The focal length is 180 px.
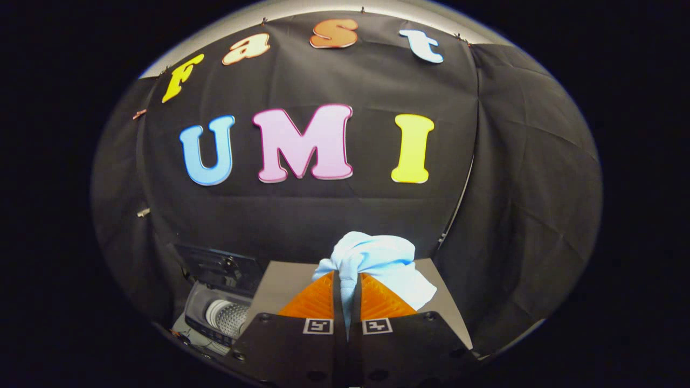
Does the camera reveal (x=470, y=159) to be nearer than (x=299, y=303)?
No

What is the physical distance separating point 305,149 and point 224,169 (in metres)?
0.359

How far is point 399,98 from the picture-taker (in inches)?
20.66

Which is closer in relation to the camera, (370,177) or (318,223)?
(370,177)

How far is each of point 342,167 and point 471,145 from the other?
59.6 cm

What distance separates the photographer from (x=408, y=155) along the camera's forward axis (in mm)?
624

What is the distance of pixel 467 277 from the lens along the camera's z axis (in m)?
0.654

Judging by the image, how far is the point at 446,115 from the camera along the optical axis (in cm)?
55.6

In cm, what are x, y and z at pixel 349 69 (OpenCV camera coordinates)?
(0.1, -54.5, 46.1)

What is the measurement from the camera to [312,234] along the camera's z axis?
2.418 ft

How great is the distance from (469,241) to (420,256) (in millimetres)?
292

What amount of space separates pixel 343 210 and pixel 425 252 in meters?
0.535

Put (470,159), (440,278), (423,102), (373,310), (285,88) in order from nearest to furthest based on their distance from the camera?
(373,310) → (440,278) → (285,88) → (423,102) → (470,159)

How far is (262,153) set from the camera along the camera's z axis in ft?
1.878

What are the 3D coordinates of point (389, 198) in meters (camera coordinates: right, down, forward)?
(0.160, -0.012, 0.694)

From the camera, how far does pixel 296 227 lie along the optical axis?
717 mm

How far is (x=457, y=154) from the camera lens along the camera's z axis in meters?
0.633
